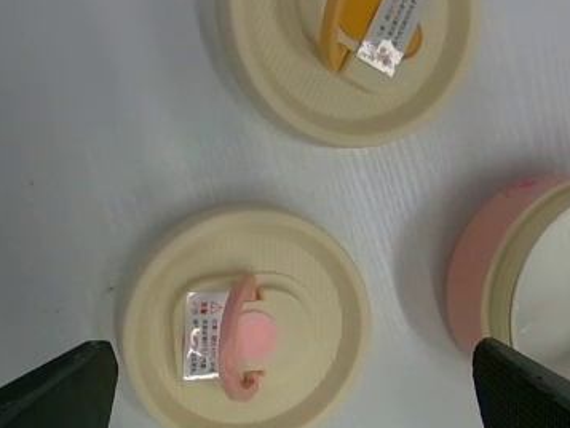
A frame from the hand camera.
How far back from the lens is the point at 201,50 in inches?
10.7 inches from the camera.
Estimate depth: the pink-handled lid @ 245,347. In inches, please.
Looks like 10.8 inches.
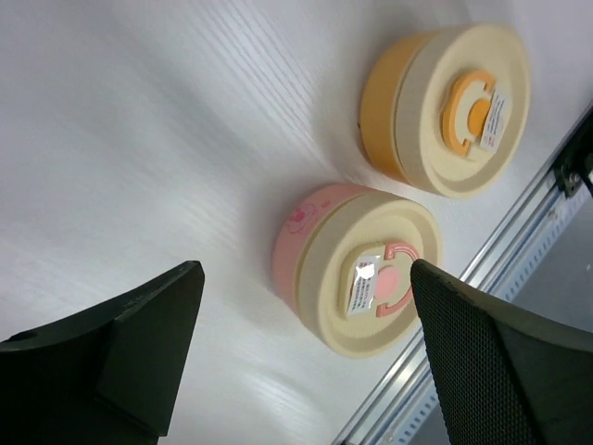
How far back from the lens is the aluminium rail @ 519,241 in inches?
17.6 inches from the camera.
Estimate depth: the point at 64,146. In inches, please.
Looks like 7.1 inches.
